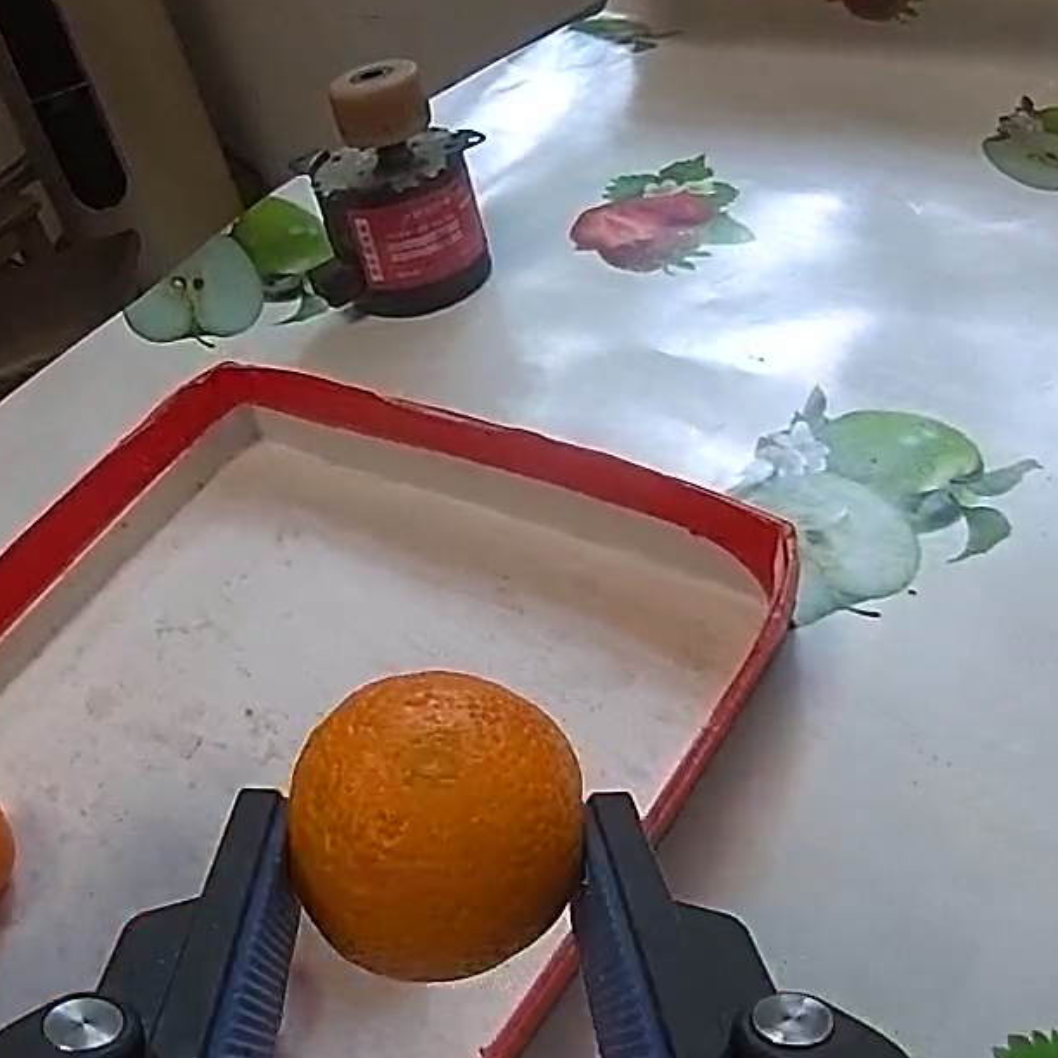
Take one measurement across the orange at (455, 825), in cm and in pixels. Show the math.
Real size ≈ 3.0 cm
Edges: (287, 825), (579, 825)
Size in the image = 579 - 287 = 292 px
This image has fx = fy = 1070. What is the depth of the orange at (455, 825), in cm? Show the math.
Distance from the camera = focal length * real size / size in the image = 1070 * 3.0 / 292 = 11.0 cm
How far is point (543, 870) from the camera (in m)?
0.105
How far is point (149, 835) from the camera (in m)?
0.256
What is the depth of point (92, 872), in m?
0.251
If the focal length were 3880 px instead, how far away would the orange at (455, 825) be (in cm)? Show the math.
Distance from the camera = focal length * real size / size in the image = 3880 * 3.0 / 292 = 39.9 cm
